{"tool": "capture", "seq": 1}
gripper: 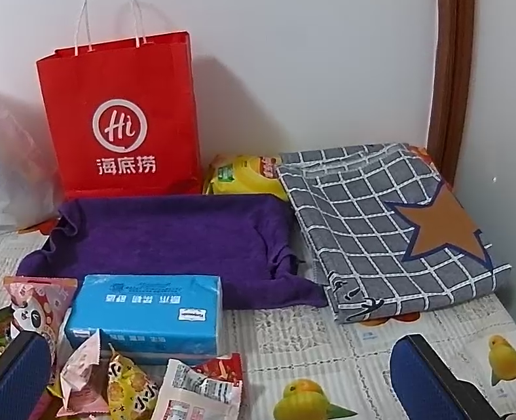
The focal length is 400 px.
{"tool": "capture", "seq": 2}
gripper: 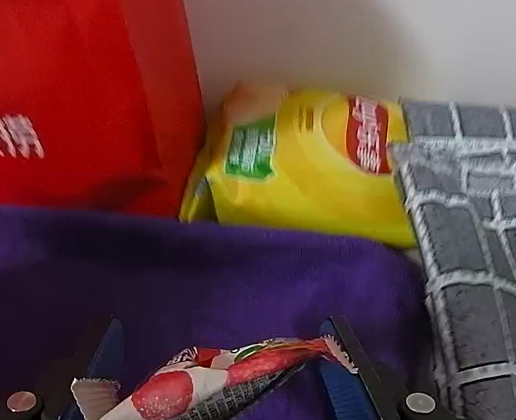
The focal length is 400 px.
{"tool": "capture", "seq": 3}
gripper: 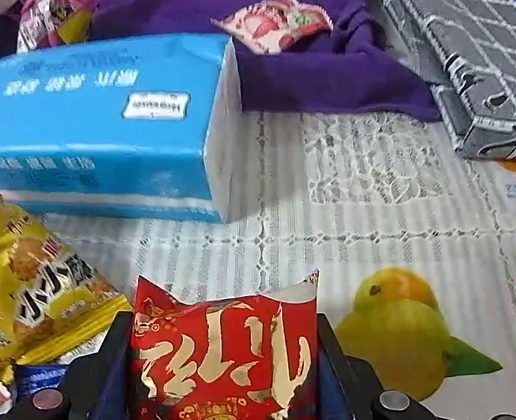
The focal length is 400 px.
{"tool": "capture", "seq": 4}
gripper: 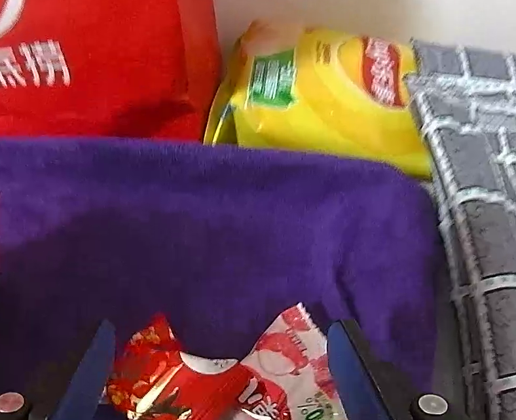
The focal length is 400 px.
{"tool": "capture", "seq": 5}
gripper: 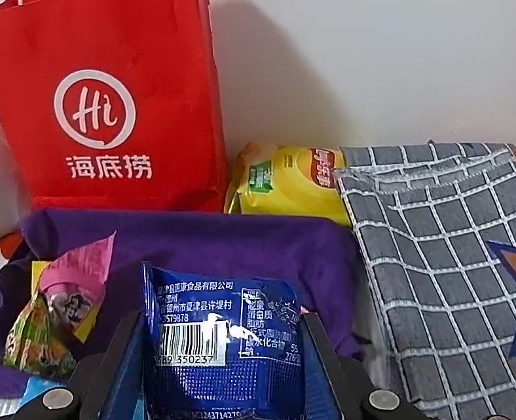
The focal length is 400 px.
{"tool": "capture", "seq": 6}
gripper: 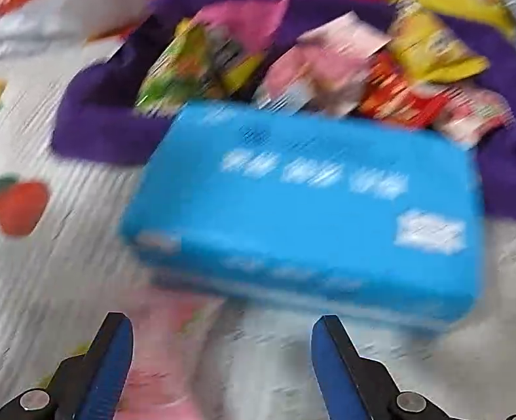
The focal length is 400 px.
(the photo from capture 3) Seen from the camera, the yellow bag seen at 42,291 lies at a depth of 147 millimetres.
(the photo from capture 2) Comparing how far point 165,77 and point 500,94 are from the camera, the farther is point 500,94.
